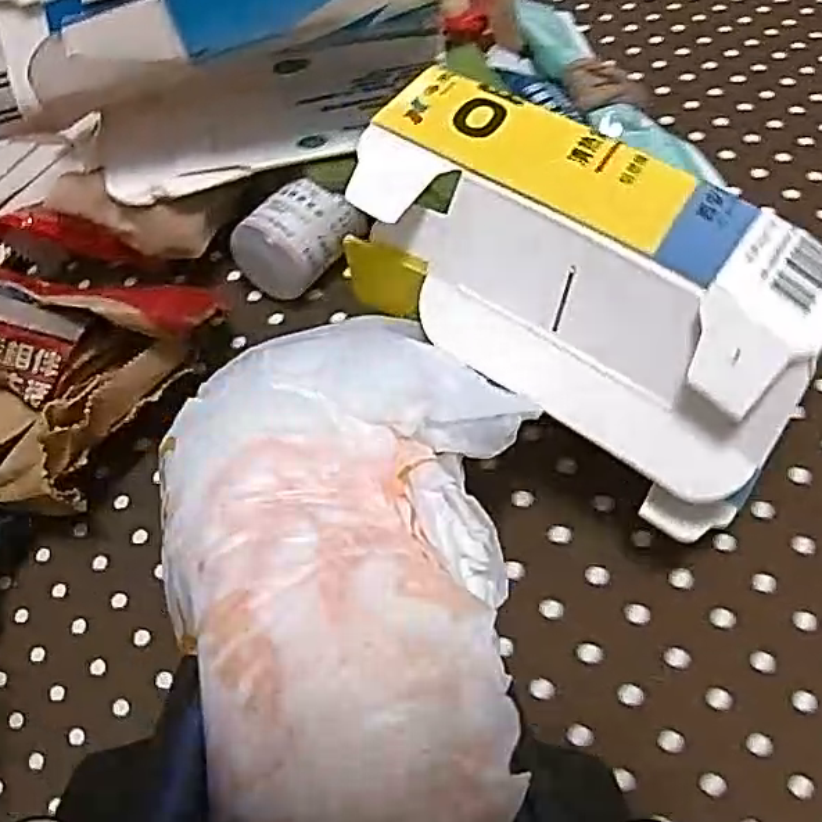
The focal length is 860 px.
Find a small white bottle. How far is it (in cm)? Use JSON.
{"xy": [289, 237], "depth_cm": 20.8}
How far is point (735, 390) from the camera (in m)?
0.133
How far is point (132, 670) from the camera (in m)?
0.176
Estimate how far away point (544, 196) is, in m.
0.146
